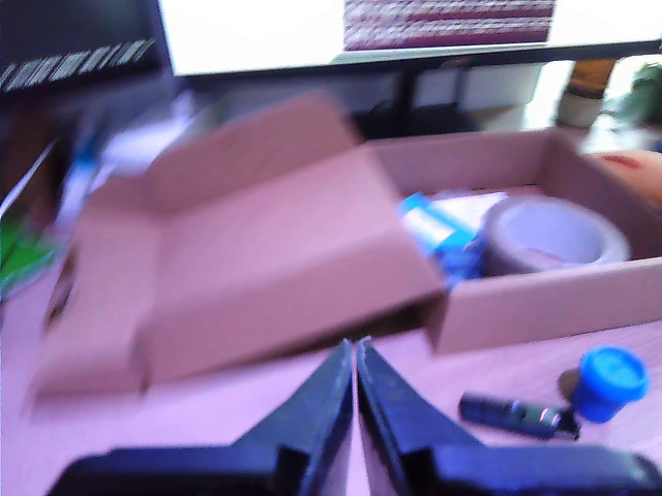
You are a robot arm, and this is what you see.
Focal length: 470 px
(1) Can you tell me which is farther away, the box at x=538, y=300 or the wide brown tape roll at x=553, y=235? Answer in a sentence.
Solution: When the box at x=538, y=300 and the wide brown tape roll at x=553, y=235 are compared by camera distance, the farther is the wide brown tape roll.
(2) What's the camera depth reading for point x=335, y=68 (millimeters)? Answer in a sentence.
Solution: The estimated depth of point x=335, y=68 from the camera is 451 millimetres.
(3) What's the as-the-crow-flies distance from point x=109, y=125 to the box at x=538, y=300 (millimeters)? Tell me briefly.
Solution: Straight-line distance, point x=109, y=125 to the box at x=538, y=300: 465 millimetres.
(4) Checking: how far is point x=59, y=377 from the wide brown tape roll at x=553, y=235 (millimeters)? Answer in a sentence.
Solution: Point x=59, y=377 and the wide brown tape roll at x=553, y=235 are 371 millimetres apart.
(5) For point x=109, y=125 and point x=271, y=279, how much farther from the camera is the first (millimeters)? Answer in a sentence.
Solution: Along the optical axis, point x=109, y=125 lies beyond point x=271, y=279 by 262 millimetres.
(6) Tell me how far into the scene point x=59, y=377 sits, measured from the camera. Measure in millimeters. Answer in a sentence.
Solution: Point x=59, y=377 sits 264 millimetres from the camera.
